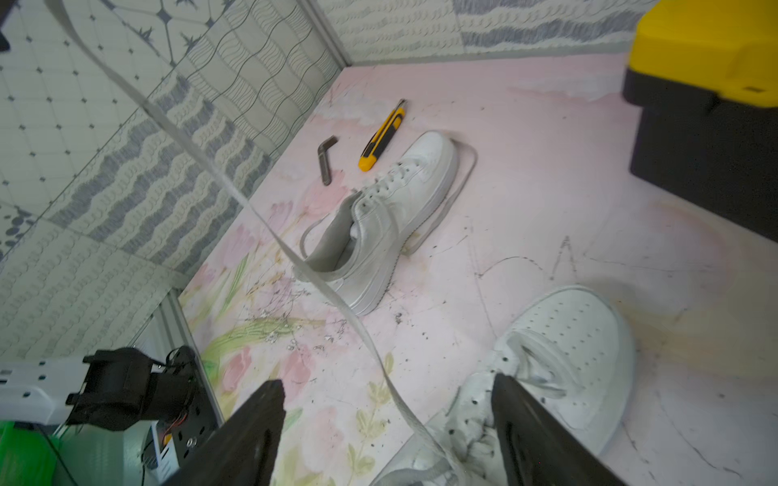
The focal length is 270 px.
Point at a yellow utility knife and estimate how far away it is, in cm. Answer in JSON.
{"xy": [380, 138], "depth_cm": 50.4}
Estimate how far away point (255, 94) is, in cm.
66.7
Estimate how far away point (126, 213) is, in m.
0.571
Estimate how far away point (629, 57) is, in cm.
19.9
